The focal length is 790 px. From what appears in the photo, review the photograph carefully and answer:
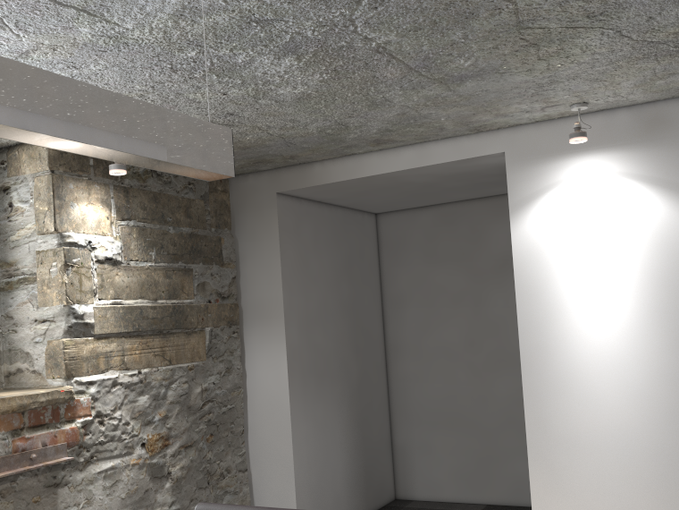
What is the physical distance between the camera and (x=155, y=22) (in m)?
2.24

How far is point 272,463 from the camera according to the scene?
4.39m

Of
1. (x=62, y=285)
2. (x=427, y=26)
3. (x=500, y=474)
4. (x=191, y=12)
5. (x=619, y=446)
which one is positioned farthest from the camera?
(x=500, y=474)

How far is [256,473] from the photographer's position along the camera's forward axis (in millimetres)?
4431

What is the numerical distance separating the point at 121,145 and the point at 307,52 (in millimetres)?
1228

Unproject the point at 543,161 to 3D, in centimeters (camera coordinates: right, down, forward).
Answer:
(96, -44, 379)

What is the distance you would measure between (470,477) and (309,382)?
146 centimetres

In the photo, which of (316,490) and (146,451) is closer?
(146,451)

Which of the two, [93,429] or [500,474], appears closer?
[93,429]

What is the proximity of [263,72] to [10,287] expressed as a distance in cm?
160

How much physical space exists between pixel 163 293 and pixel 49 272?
2.18ft

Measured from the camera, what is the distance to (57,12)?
83.3 inches

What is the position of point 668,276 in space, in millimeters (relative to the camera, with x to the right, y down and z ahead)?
(1437, 98, 3528)

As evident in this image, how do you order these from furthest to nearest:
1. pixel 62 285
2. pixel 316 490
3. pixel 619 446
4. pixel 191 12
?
1. pixel 316 490
2. pixel 619 446
3. pixel 62 285
4. pixel 191 12

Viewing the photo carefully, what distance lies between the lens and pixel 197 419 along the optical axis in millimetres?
4062

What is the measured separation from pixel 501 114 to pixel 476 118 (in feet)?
0.36

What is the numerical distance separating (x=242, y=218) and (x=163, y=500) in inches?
64.3

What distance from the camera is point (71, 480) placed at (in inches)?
128

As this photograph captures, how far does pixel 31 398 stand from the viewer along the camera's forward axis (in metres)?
3.08

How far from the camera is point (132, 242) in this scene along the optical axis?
376 cm

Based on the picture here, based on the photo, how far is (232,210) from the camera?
4576 mm

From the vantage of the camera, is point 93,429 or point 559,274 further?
point 559,274

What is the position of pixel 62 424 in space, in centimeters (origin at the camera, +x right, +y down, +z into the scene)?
(-116, 71, 323)
